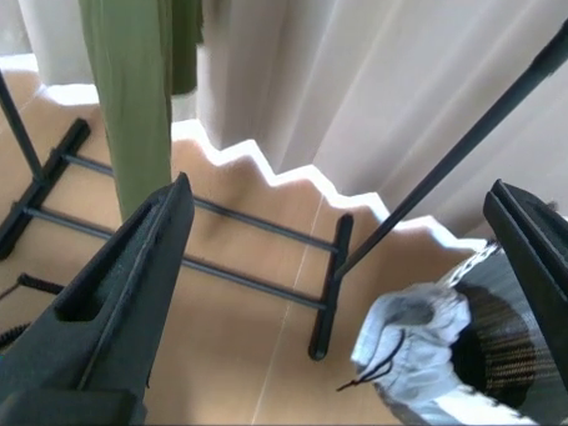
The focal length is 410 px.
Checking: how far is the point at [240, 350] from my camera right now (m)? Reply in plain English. That's 0.898 metres.
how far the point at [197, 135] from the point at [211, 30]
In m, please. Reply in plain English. Estimated: 0.317 metres.
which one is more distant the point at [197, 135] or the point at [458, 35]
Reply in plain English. The point at [197, 135] sits farther back.
